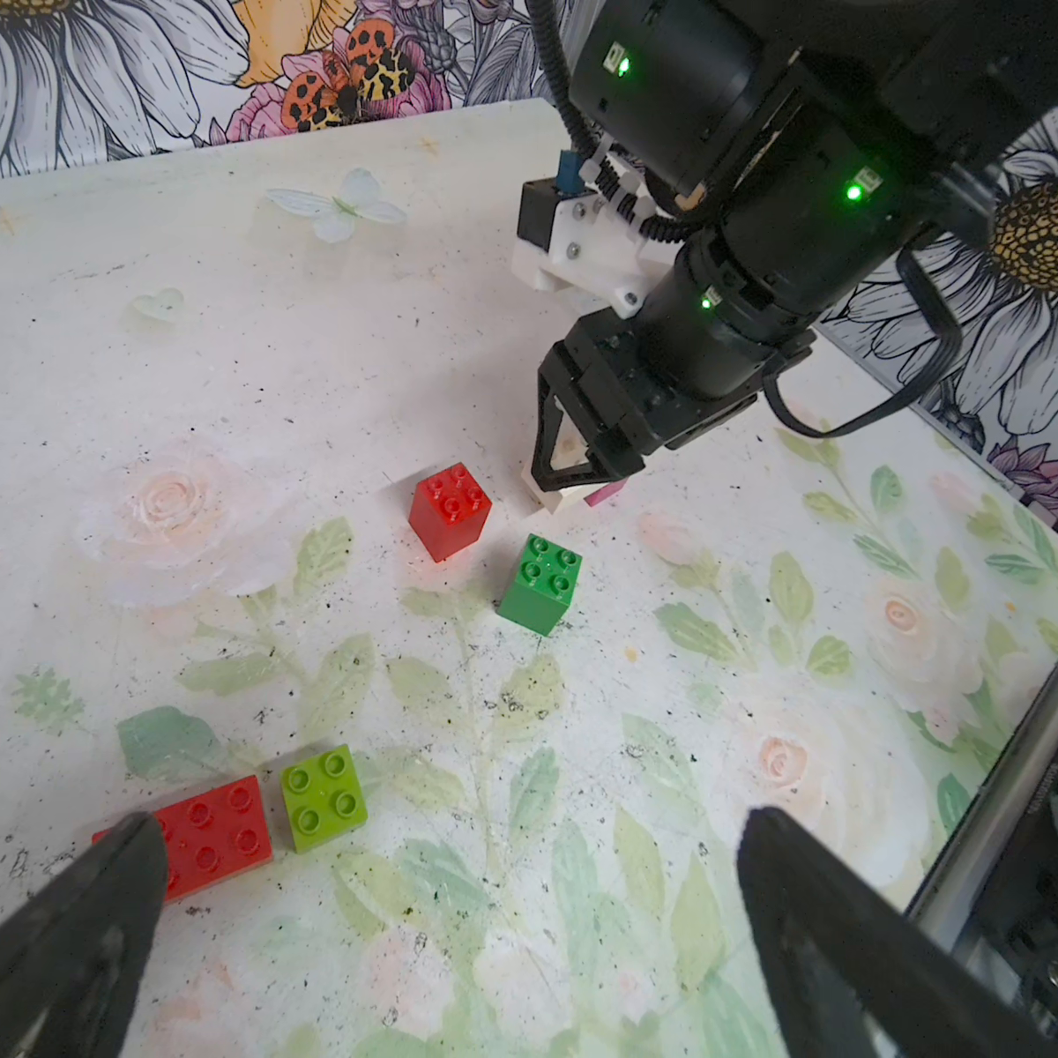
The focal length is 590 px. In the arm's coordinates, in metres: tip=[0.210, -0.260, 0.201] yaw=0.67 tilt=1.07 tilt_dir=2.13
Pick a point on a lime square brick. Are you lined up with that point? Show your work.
Lime square brick: pixel (323, 787)
Where the gripper would land if lowered straight down: (379, 901)
Error right in the image ≈ -0.029 m
Error up in the image ≈ 0.038 m
Image right, in the arm's axes = (cos(yaw), sin(yaw)) = (cos(0.67), sin(0.67)) = (0.784, 0.621)
Image up, in the arm's axes = (-sin(yaw), cos(yaw)) = (-0.621, 0.784)
Move = error right * image right + error up * image up = -0.029 * (0.784, 0.621) + 0.038 * (-0.621, 0.784) = (-0.046, 0.012) m
Goal = tip + move = (0.210, -0.260) + (-0.046, 0.012) = (0.164, -0.248) m
Distance to move = sqrt((-0.046)^2 + 0.012^2) = 0.048 m
Lined up (within 0.02 m)? 0.048 >= 0.02, so no
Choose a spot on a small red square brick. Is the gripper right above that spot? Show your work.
Small red square brick: pixel (452, 504)
Where the gripper would land if lowered straight down: (379, 901)
Error right in the image ≈ 0.025 m
Error up in the image ≈ 0.172 m
Image right, in the arm's axes = (cos(yaw), sin(yaw)) = (cos(0.67), sin(0.67)) = (0.784, 0.621)
Image up, in the arm's axes = (-sin(yaw), cos(yaw)) = (-0.621, 0.784)
Move = error right * image right + error up * image up = 0.025 * (0.784, 0.621) + 0.172 * (-0.621, 0.784) = (-0.087, 0.150) m
Goal = tip + move = (0.210, -0.260) + (-0.087, 0.150) = (0.123, -0.110) m
Distance to move = sqrt((-0.087)^2 + 0.150^2) = 0.173 m
Lined up (within 0.02 m)? 0.173 >= 0.02, so no
